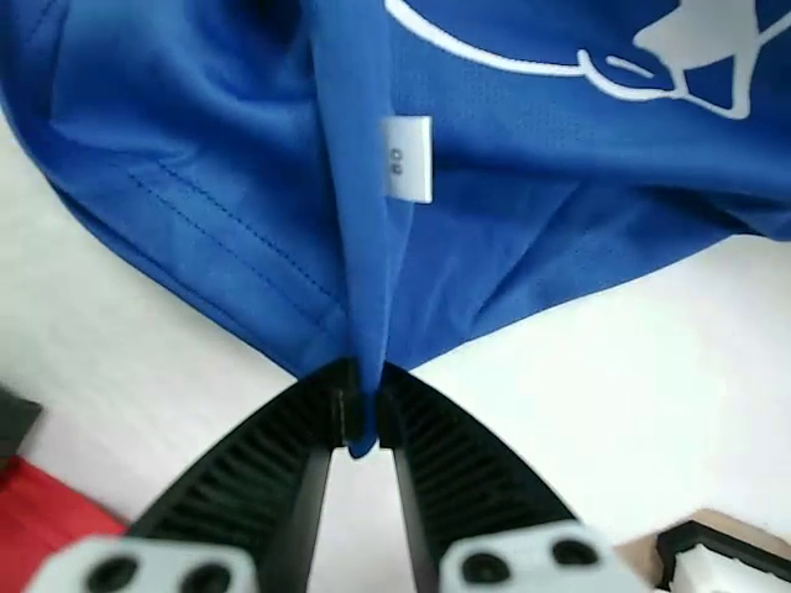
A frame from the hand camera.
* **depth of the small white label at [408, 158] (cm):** 13.9
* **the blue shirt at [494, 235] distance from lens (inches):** 6.2
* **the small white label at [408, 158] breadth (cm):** 1.1
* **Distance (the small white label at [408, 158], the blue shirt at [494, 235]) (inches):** 1.4
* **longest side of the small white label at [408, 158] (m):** 0.020
